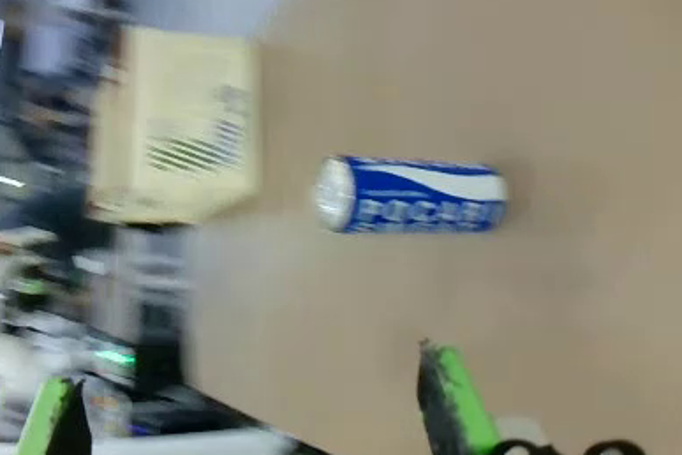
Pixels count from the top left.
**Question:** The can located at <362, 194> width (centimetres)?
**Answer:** about 4.9 centimetres

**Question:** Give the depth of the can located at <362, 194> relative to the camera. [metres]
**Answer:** about 0.407 metres

